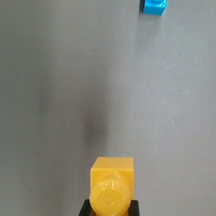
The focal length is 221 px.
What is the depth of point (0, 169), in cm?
40.8
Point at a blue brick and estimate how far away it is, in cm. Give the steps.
Pixel: (155, 1)
Endpoints: (145, 1), (166, 3)
Span in pixels = √((166 − 145)² + (3 − 1)²) = 21 px
Physical span ≈ 3.1 cm
Distance = focal length × physical span ÷ span in pixels = 221 × 3.1 ÷ 21 = 32.6 cm
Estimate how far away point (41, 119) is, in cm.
38.8
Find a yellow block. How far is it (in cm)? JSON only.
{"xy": [112, 182], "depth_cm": 13.8}
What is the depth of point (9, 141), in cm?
39.7
